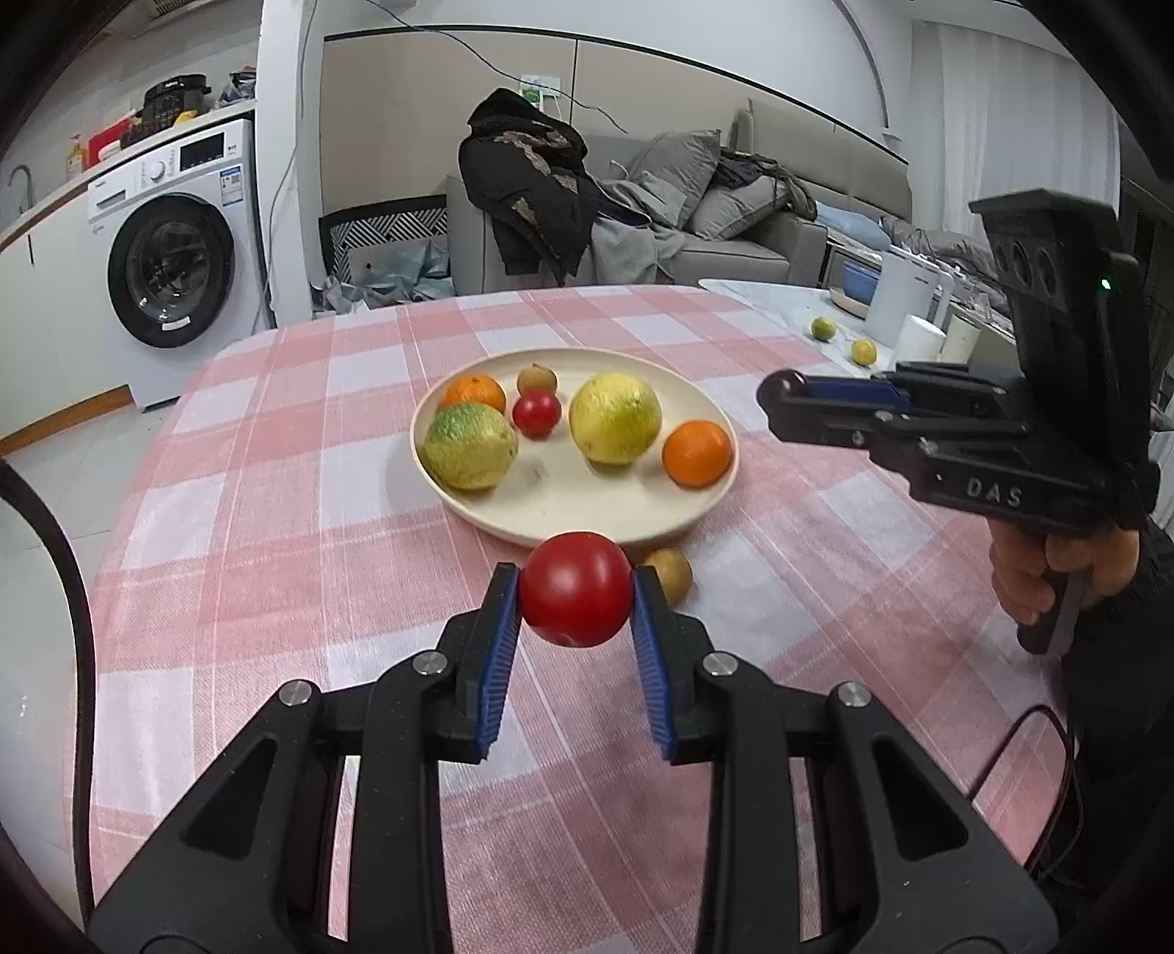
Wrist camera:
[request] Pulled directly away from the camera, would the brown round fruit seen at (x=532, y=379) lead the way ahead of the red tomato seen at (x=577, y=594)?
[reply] yes
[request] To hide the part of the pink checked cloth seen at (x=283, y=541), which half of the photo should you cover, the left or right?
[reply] left
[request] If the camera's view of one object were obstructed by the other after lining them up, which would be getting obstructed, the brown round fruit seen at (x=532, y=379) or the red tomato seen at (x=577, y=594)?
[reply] the brown round fruit
